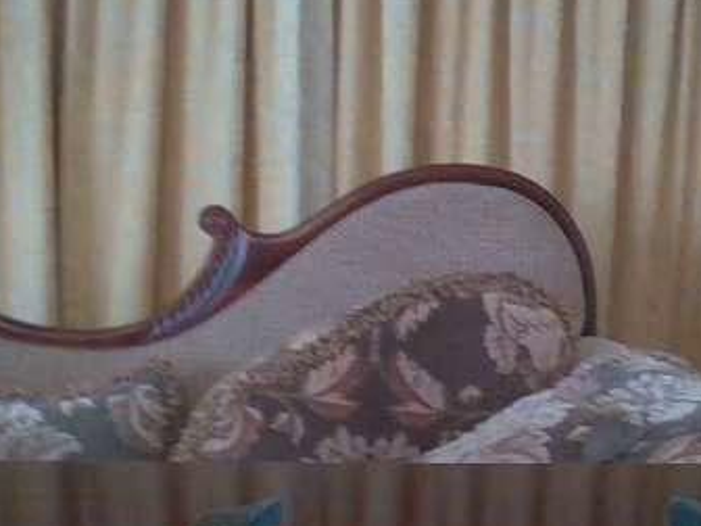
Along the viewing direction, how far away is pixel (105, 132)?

Looks like 2258 millimeters.

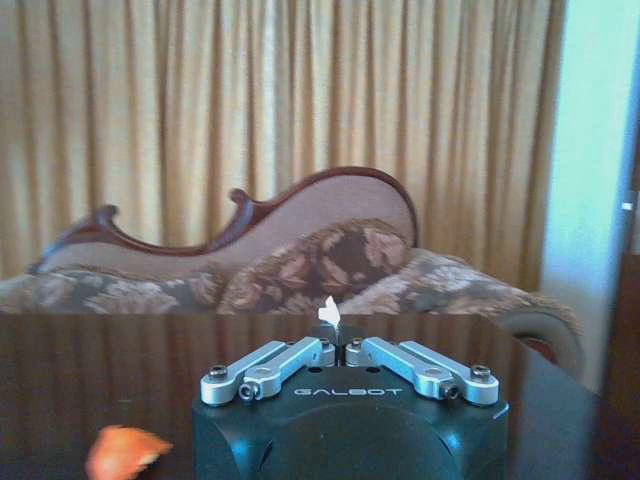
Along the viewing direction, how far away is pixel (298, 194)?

Looks like 1739 millimeters.

